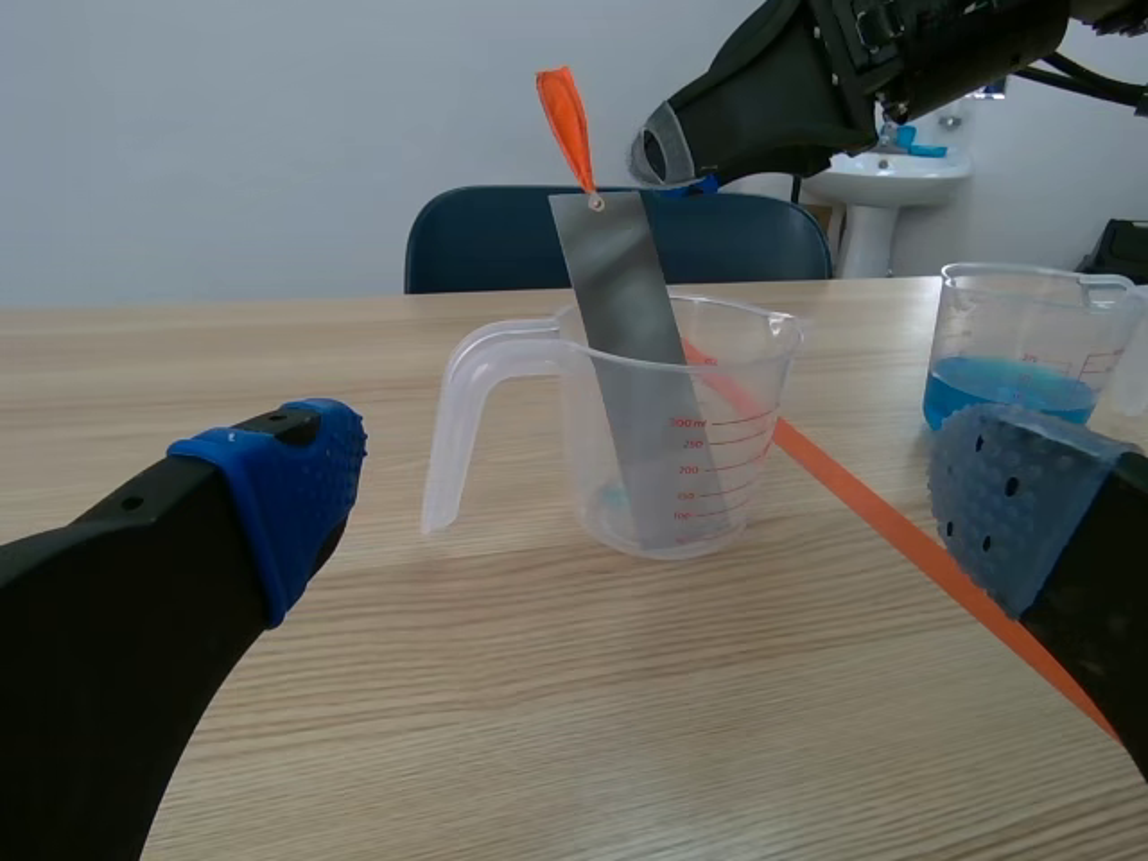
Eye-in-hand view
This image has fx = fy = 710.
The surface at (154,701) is eleven centimetres above the table.
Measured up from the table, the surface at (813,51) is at eighteen centimetres.
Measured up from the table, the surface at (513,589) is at zero centimetres.
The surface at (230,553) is twelve centimetres above the table.
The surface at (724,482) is four centimetres above the table.
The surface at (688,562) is zero centimetres above the table.
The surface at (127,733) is eleven centimetres above the table.
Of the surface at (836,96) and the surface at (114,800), the surface at (114,800) is lower.
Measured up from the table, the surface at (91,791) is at eleven centimetres.
